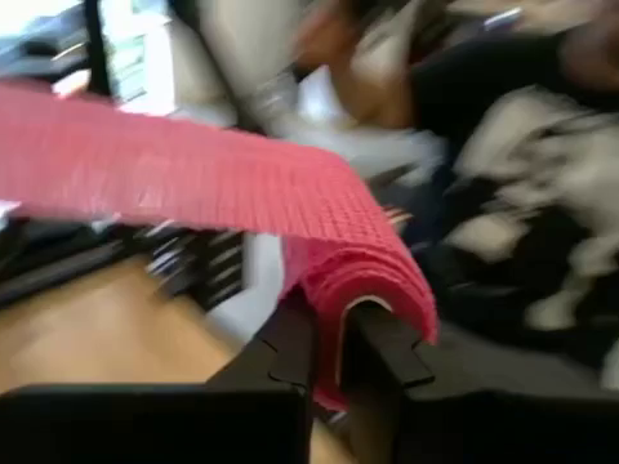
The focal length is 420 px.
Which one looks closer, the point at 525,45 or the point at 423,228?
the point at 525,45

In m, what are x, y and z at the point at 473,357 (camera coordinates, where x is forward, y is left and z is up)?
(0.628, -0.241, -0.185)

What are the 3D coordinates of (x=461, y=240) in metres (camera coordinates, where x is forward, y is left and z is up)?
(0.693, -0.244, -0.014)

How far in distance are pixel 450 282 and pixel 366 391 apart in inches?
26.09

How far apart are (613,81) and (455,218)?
267 millimetres

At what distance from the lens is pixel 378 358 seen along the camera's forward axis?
0.226 ft

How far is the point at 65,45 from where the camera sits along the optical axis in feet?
2.703

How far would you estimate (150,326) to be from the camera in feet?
1.675

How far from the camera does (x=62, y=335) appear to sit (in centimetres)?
48.2

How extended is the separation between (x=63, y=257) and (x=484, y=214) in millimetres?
639

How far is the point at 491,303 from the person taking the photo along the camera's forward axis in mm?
663

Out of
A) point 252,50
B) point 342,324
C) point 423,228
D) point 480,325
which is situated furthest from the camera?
point 252,50

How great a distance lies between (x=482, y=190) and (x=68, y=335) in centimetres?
62.1

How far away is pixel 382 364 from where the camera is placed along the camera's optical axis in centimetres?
6.7

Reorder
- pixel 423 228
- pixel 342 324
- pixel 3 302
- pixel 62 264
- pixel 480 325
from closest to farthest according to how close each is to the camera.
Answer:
pixel 342 324 < pixel 3 302 < pixel 62 264 < pixel 480 325 < pixel 423 228

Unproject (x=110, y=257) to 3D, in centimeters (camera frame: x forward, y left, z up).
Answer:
(59.4, 29.4, -3.7)

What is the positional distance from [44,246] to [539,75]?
751 mm

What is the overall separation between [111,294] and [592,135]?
683 millimetres

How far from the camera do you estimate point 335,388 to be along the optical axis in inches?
3.65

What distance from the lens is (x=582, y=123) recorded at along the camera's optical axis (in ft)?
1.929

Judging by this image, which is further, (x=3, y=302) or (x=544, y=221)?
(x=544, y=221)

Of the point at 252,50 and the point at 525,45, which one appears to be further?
the point at 252,50

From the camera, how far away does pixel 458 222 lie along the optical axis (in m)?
0.700
